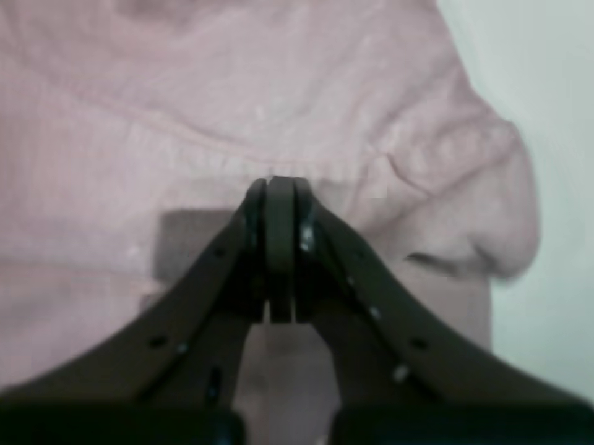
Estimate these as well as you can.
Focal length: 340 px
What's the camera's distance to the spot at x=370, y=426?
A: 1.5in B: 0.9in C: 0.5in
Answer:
A
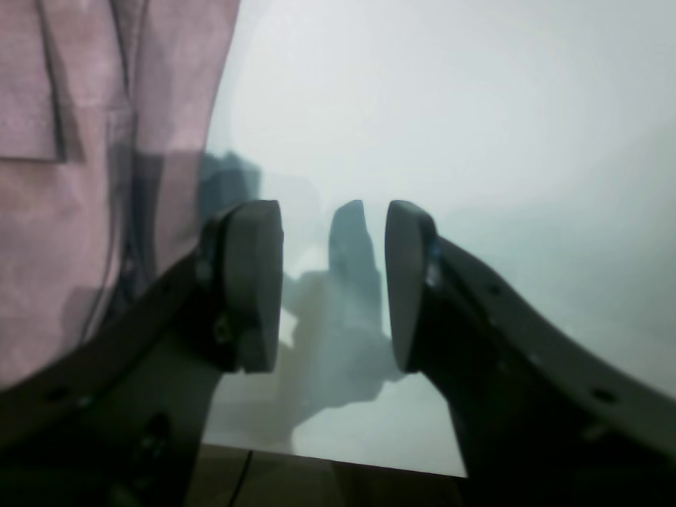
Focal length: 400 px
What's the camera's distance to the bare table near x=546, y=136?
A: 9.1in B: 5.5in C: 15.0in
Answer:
B
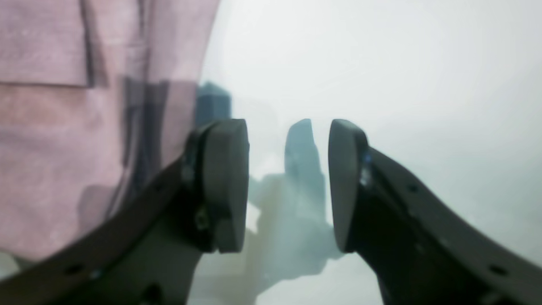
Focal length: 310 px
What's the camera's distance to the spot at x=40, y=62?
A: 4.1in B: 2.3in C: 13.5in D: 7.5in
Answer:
A
